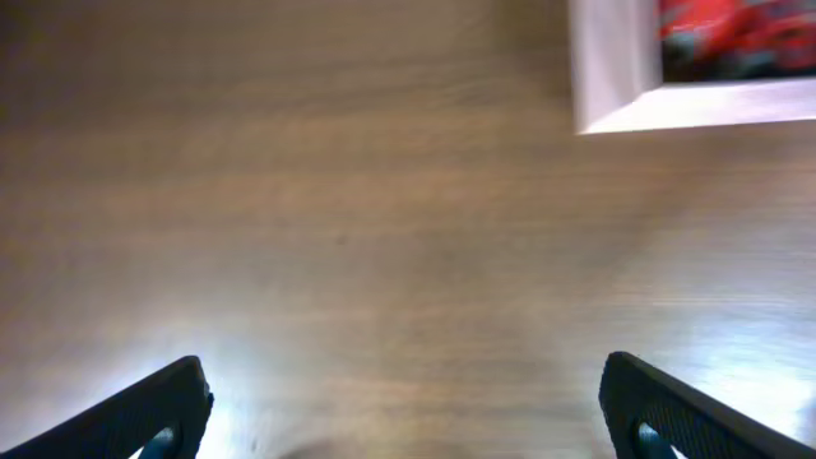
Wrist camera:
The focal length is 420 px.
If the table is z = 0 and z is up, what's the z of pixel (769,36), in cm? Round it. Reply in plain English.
It's 6 centimeters up.
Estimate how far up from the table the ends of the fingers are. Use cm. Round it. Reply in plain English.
The drop is 25 centimeters.
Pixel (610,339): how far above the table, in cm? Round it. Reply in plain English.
It's 0 centimeters up.
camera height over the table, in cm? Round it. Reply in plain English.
It's 34 centimeters up.
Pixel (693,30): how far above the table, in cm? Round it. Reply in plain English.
Its height is 5 centimeters.
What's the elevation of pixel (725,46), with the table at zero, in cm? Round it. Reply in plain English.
It's 5 centimeters up.
